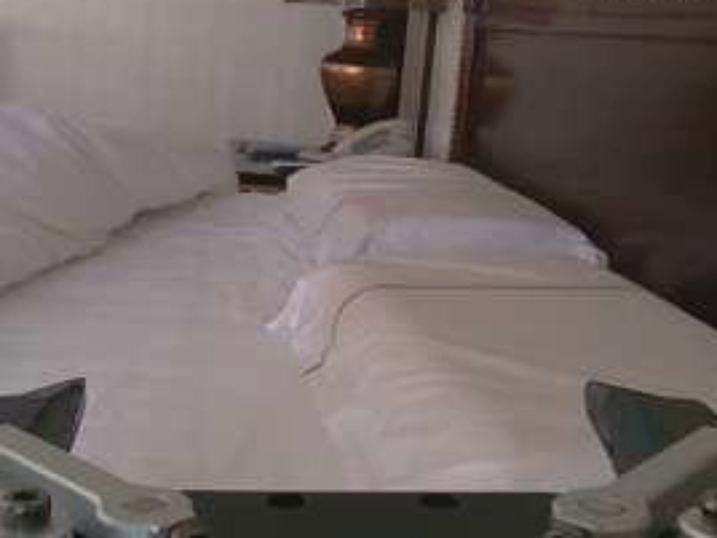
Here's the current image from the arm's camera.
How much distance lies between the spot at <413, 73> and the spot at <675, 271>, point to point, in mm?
Close to 1759 mm.

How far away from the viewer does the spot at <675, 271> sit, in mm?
1373 mm.

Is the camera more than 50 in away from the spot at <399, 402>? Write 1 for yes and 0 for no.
0

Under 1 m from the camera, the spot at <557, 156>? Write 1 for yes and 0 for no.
0

